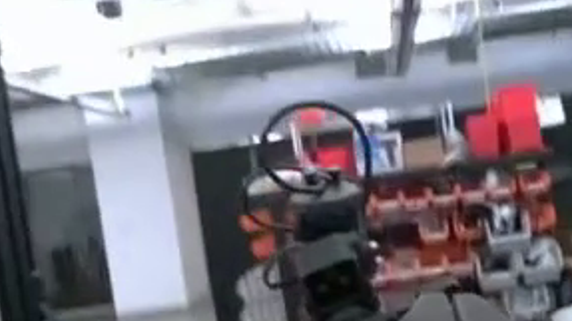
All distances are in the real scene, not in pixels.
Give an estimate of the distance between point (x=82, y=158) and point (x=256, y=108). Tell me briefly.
Looks like 1.25 m.

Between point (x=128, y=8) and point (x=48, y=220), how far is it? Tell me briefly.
Just about 1.54 m.

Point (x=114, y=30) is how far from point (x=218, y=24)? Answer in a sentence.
My estimate is 0.66 m.

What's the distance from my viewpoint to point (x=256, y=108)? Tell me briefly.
About 4.60 m from the camera.

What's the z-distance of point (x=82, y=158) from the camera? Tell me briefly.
Maybe 4.76 m.

